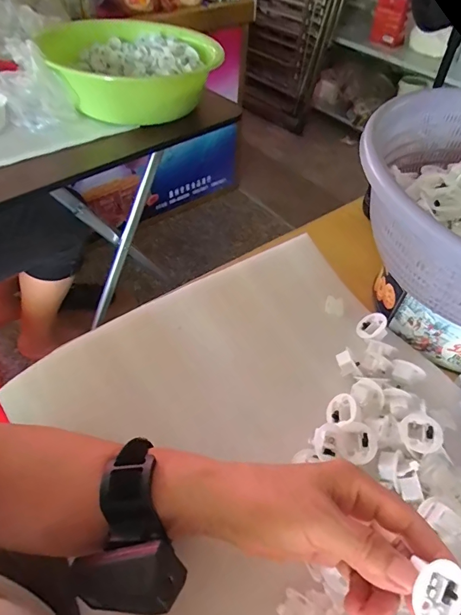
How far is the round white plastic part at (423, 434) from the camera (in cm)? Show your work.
Edge pixels: (399, 433), (443, 433)
Actual span ~ 3.7 cm
Apparent span = 443 - 399 = 44 px
Focal length ~ 410 px
Depth = focal length * actual span / apparent span = 410 * 3.7 / 44 = 34.5 cm
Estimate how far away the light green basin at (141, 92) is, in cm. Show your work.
Edge pixels: (40, 50), (224, 50)
Actual span ~ 36.1 cm
Apparent span = 224 - 40 = 184 px
Depth = focal length * actual span / apparent span = 410 * 36.1 / 184 = 80.4 cm
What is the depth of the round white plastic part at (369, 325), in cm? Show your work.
Edge pixels: (356, 326), (386, 326)
Actual span ~ 3.2 cm
Apparent span = 386 - 356 = 30 px
Depth = focal length * actual span / apparent span = 410 * 3.2 / 30 = 43.7 cm
